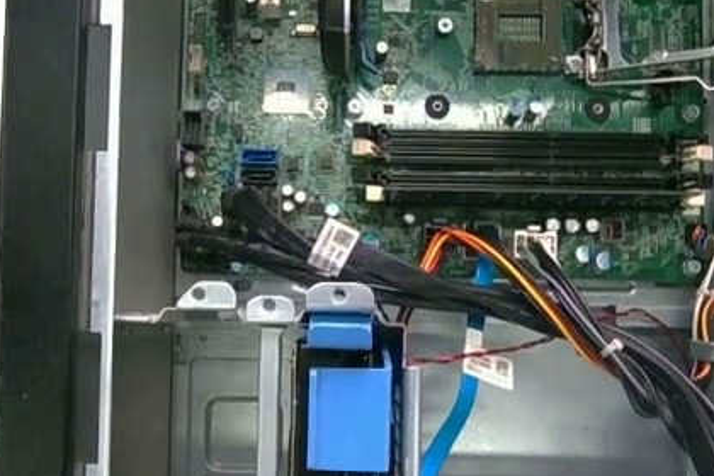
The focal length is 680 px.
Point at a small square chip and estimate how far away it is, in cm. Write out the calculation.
Location: (517, 17)
Edges: (475, 28), (561, 28)
Size in pixels = 561 - 475 = 86 px
True size ≈ 4.1 cm
Distance = focal length × true size / size in pixels = 680 × 4.1 / 86 = 32.4 cm
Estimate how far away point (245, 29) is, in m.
0.319
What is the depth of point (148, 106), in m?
0.252
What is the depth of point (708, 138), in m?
0.301
